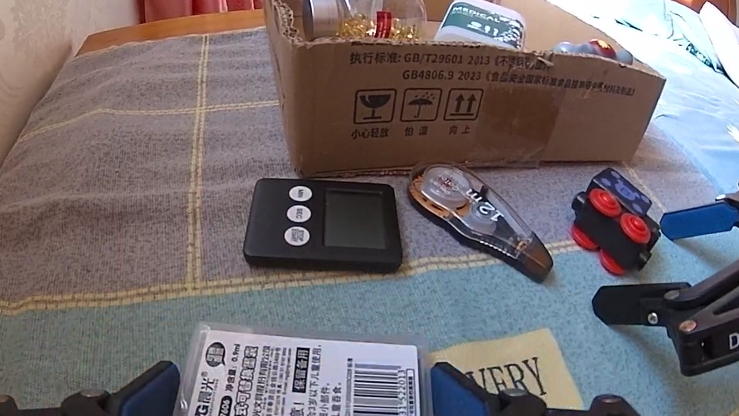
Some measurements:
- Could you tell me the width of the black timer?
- Around 68 mm
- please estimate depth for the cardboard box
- Around 206 mm
